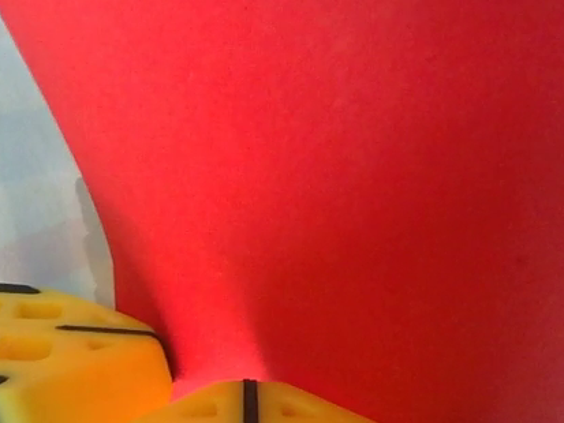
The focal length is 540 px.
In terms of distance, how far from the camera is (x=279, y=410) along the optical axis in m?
0.079

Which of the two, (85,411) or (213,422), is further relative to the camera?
(85,411)

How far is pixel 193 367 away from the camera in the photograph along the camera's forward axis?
0.115 meters

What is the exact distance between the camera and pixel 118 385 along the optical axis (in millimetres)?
105

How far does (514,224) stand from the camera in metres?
0.063

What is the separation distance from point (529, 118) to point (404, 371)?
40 mm

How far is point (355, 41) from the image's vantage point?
0.067m

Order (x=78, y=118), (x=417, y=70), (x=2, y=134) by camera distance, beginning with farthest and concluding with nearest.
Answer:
(x=2, y=134) > (x=78, y=118) > (x=417, y=70)

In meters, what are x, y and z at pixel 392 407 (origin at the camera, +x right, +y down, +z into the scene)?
(0.017, 0.030, 0.083)

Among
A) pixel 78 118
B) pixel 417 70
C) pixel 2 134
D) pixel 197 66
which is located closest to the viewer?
pixel 417 70

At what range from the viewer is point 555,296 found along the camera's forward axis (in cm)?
6.3

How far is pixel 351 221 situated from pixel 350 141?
0.037ft

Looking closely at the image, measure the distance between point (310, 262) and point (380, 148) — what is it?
22 mm

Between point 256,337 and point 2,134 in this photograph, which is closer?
point 256,337

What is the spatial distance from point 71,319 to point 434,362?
0.079m

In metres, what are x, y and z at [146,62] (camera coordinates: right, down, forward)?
(-0.023, -0.026, 0.091)

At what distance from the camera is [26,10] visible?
10.9 cm

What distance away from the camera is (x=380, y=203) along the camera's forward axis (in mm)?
72

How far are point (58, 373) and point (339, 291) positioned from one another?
53mm

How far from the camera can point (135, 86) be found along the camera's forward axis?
0.095 metres

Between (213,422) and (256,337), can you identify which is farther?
(256,337)

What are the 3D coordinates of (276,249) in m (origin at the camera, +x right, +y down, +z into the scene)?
(-0.001, 0.006, 0.086)

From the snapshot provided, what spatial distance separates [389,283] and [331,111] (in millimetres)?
25
